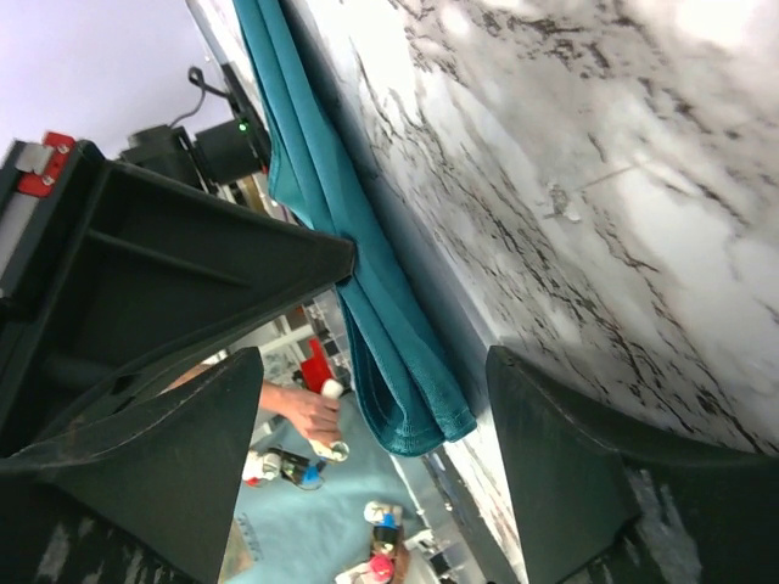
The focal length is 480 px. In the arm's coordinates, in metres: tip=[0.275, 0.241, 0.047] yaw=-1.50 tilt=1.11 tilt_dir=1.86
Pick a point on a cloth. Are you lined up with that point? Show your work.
Cloth: at (409, 394)
Going straight down, the gripper lands at: (471, 310)
Offset right in the picture ≈ 0.011 m (as if seen from straight overhead; perspective puts the point's pixel left of the landing spot)
Offset up in the picture ≈ -0.020 m
Picture right, in the arm's axes = (cos(yaw), sin(yaw)) = (cos(-1.50), sin(-1.50)) = (0.071, -0.997)
Picture up, in the arm's axes = (-sin(yaw), cos(yaw)) = (0.997, 0.071)
Move = offset right × picture right + offset up × picture up = 0.011 × (0.071, -0.997) + (-0.020) × (0.997, 0.071) = (-0.019, -0.012) m
Goal = tip + move = (0.275, 0.241) + (-0.019, -0.012) = (0.256, 0.229) m
Distance to move = √((-0.019)² + (-0.012)²) = 0.022 m
Lined up (within 0.02 m)? 0.022 ≥ 0.02, so no
